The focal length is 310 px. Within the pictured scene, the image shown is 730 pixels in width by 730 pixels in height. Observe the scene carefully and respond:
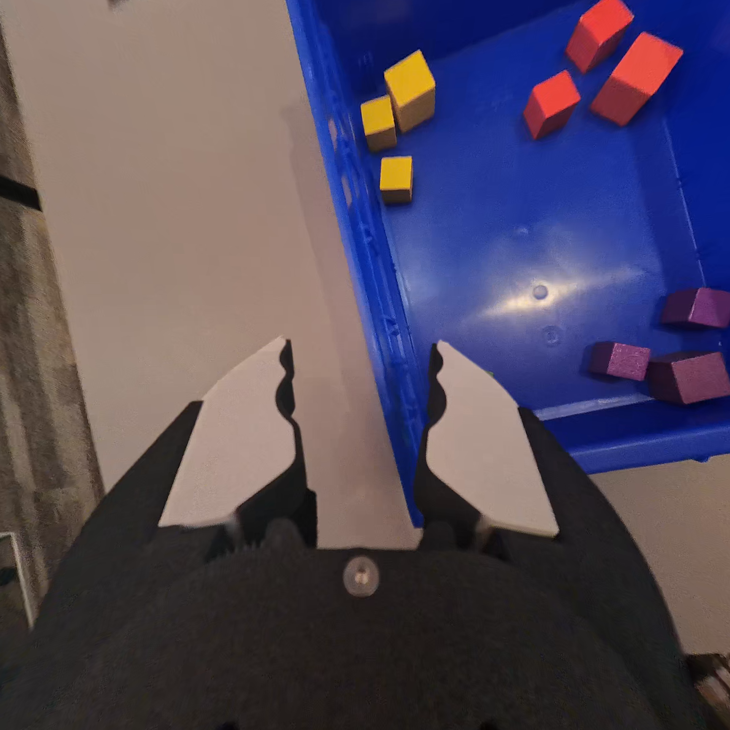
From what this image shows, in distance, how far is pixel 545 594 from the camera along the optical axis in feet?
0.157

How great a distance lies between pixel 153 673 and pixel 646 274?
0.918 feet

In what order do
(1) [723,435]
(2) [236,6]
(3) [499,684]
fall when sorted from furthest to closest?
(2) [236,6] → (1) [723,435] → (3) [499,684]

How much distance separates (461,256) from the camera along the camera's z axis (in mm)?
218

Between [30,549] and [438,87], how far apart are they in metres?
2.063

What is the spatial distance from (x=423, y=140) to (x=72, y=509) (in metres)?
1.773

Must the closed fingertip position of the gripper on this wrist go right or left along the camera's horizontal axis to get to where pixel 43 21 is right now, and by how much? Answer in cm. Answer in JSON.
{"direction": "left", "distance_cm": 28.4}

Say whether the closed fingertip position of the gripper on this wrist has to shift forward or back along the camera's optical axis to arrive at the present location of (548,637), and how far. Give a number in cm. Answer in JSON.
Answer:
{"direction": "back", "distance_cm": 10.0}

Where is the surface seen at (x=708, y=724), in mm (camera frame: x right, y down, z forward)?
(243, 254, 217)

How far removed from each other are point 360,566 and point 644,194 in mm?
271

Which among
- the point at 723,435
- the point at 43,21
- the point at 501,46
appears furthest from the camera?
the point at 43,21

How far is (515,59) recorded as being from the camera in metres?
0.206

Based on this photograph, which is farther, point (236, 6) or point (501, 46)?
point (236, 6)

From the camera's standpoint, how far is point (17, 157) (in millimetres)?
1207

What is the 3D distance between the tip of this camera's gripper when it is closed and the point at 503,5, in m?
0.234

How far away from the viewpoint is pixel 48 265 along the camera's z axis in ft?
3.948

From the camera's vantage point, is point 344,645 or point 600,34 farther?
point 600,34

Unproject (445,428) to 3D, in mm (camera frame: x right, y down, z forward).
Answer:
(22, 17, 83)

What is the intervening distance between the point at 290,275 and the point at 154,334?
0.434 ft

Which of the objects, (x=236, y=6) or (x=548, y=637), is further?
(x=236, y=6)

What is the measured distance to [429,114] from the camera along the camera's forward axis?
0.698ft

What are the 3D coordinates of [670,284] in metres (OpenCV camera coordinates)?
(0.195, -0.051, 0.195)

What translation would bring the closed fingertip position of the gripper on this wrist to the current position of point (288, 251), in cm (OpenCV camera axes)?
(-5.9, -7.9, 9.7)

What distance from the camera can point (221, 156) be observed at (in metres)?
0.247

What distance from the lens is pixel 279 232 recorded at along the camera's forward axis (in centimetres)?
24.1

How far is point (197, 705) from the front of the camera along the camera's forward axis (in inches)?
1.47

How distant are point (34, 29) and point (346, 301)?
0.378 meters
